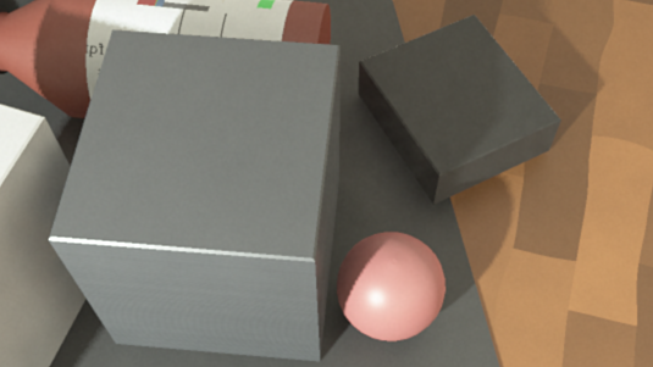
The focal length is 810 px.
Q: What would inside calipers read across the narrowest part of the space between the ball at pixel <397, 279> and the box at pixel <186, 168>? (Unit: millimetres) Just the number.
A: 4
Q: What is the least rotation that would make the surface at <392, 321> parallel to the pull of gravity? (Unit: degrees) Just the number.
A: 26
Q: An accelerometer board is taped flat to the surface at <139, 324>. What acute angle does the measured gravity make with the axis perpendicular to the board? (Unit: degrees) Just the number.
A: 90
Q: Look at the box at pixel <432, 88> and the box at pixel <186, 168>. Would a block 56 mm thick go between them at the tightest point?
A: no
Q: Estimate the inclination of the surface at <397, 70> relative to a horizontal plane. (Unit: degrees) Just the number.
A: 0
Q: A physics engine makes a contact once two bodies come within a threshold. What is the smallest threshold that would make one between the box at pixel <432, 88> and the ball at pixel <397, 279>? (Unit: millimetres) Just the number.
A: 33
